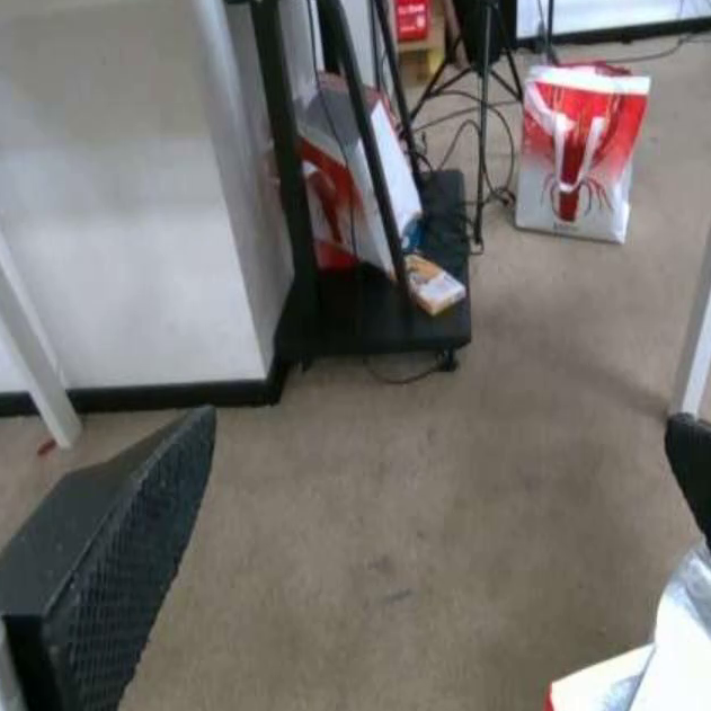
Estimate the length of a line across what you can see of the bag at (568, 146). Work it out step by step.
True size ≈ 26.2 cm
Edges: (522, 140), (630, 156)
Size in the image = √((630 − 522)² + (156 − 140)²) = 109 px
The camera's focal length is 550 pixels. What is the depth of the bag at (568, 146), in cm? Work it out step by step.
Distance from the camera = focal length × true size ÷ size in the image = 550 × 26.2 ÷ 109 = 132.2 cm
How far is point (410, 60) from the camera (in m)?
2.361
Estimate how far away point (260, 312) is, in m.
1.100
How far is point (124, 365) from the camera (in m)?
1.128
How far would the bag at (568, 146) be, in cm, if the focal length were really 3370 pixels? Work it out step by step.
Distance from the camera = focal length × true size ÷ size in the image = 3370 × 26.2 ÷ 109 = 810.0 cm
